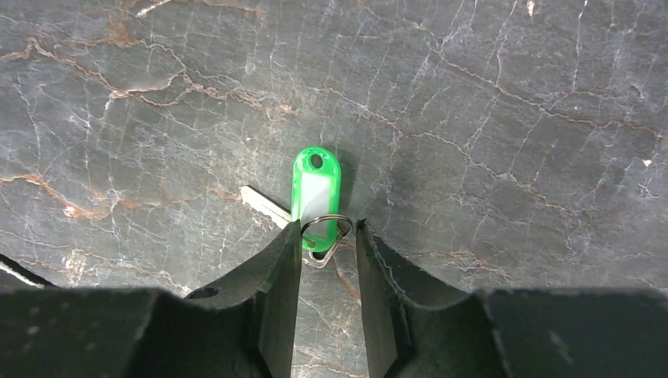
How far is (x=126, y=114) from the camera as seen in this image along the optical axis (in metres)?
0.16

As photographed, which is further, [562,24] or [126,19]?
[126,19]

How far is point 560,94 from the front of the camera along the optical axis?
0.14 meters

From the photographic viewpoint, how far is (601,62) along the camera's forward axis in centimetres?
13.6

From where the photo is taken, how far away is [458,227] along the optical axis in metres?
0.15

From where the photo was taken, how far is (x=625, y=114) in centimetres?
13.7

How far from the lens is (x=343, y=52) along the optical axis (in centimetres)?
14.7

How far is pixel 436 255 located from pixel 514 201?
41mm

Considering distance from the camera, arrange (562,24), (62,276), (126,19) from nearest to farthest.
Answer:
(562,24) → (126,19) → (62,276)

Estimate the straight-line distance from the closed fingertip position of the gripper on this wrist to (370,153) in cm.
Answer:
3.8

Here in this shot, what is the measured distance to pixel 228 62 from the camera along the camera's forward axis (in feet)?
0.50

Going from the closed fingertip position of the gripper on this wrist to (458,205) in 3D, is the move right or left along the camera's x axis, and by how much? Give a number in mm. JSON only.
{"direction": "right", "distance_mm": 57}

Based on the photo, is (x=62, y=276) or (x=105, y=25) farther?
(x=62, y=276)

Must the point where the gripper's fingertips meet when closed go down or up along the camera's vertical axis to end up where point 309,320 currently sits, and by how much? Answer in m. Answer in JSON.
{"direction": "down", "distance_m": 0.047}

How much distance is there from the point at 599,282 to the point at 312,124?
14.4cm

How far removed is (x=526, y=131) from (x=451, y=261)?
0.213 feet

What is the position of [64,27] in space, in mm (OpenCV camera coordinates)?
(-127, -78, 161)

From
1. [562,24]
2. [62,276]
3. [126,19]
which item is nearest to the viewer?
[562,24]

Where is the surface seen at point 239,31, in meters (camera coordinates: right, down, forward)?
(-0.041, -0.071, 0.151)

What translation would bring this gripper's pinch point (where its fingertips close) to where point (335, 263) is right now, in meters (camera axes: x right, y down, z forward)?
(0.003, 0.018, 0.011)

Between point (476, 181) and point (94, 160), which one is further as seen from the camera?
point (94, 160)

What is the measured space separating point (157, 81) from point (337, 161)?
9.3 cm

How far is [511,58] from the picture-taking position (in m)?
0.14

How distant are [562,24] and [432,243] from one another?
0.10 meters

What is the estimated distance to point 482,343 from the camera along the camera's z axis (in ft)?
0.10

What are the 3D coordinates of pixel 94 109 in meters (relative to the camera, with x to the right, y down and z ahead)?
(-0.116, -0.039, 0.165)

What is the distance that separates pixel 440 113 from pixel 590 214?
0.08m
